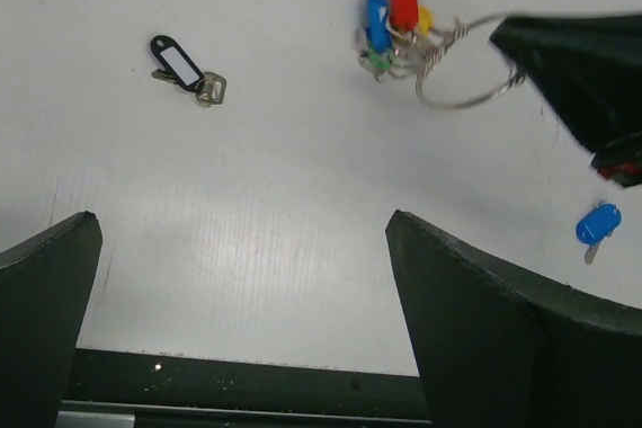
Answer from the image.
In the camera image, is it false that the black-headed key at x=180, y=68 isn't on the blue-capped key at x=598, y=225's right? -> no
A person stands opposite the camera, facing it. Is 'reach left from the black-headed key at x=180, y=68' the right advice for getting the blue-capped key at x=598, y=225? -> yes
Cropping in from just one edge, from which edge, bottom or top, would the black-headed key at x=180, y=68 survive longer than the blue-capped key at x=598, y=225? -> bottom
